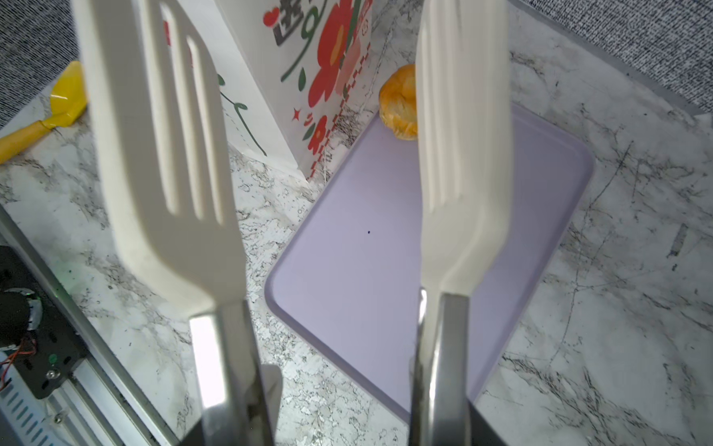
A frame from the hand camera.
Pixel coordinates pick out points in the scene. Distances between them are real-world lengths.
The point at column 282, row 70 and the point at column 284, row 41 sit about 18mm from each other.
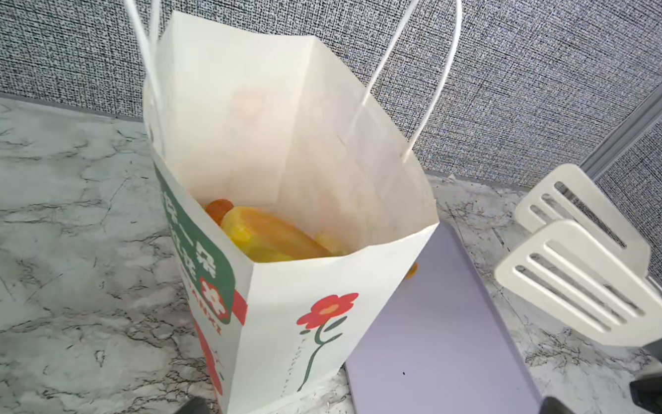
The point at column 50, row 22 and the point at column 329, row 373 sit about 541mm from each other.
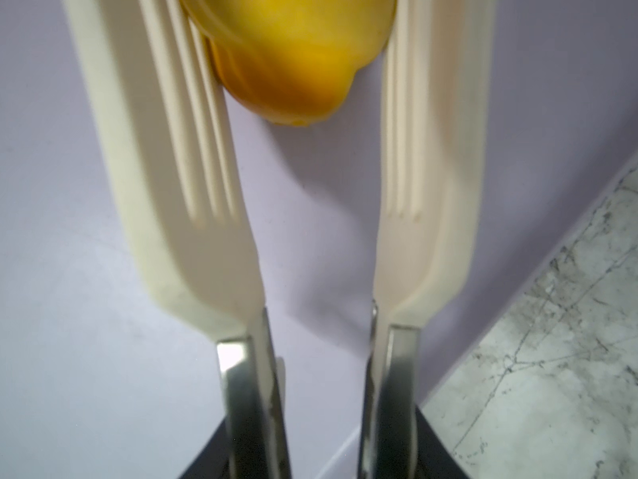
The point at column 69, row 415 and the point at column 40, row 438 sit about 18mm from each other.
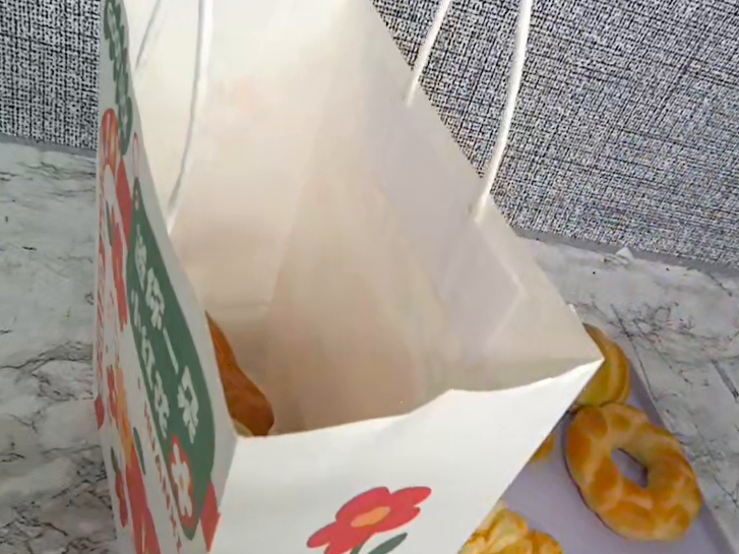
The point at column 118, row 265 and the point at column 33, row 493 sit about 192mm from each other.
